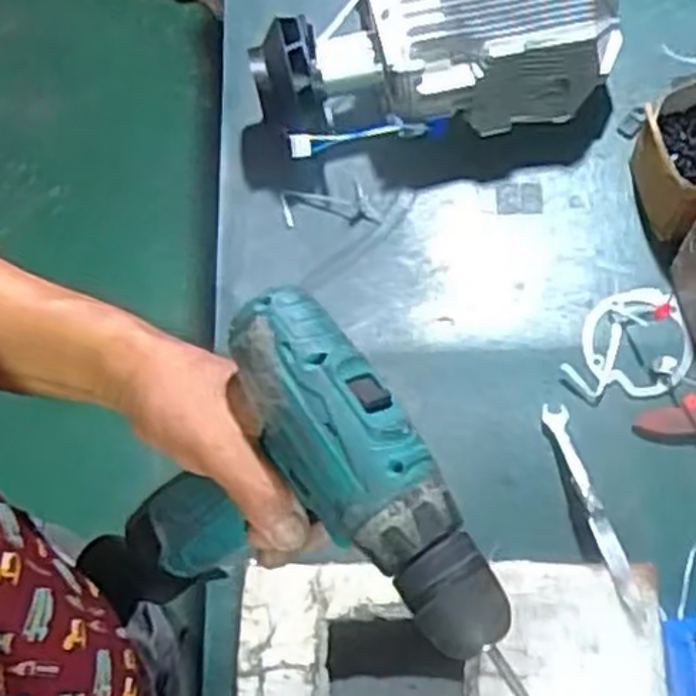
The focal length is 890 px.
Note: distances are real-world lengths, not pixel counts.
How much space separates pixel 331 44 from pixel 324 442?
1.762 ft

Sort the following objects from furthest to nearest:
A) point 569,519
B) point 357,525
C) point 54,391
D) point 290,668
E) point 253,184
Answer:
point 253,184 > point 569,519 > point 290,668 > point 54,391 > point 357,525

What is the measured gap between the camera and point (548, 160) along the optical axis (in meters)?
0.859

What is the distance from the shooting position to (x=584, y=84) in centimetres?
84.7

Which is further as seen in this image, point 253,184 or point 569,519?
point 253,184

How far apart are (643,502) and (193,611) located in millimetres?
511

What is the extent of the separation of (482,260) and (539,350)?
103 mm

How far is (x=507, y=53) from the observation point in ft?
2.573

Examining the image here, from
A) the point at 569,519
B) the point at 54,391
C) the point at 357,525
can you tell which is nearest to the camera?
the point at 357,525

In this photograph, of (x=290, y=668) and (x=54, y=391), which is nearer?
(x=54, y=391)

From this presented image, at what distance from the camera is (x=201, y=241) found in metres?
1.997

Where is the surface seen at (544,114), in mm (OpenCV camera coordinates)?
(195, -227, 872)

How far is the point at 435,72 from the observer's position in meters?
0.792

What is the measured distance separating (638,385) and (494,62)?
0.313 metres

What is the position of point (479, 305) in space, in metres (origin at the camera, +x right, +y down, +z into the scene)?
(0.124, -0.037, 0.817)

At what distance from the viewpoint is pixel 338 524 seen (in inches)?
15.28

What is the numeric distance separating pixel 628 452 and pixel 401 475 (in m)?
0.452

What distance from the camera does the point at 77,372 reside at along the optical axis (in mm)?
450

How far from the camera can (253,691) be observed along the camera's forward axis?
0.666m

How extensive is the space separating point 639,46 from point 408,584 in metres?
0.740

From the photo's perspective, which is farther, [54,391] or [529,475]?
[529,475]

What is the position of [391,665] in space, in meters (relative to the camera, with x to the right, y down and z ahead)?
(0.037, 0.263, 0.719)

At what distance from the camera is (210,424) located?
42.5cm
